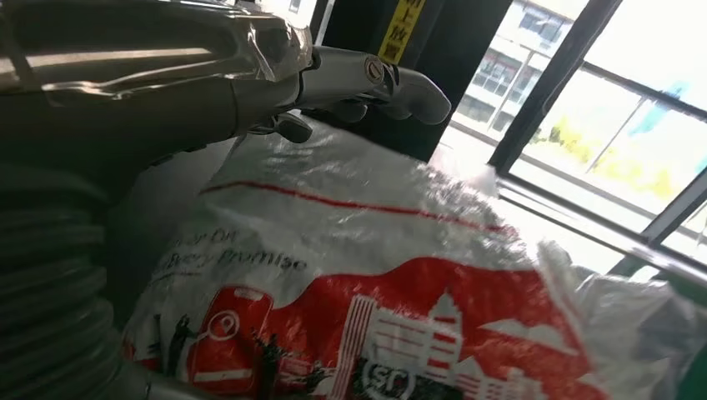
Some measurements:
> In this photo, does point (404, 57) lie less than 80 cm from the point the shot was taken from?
Yes
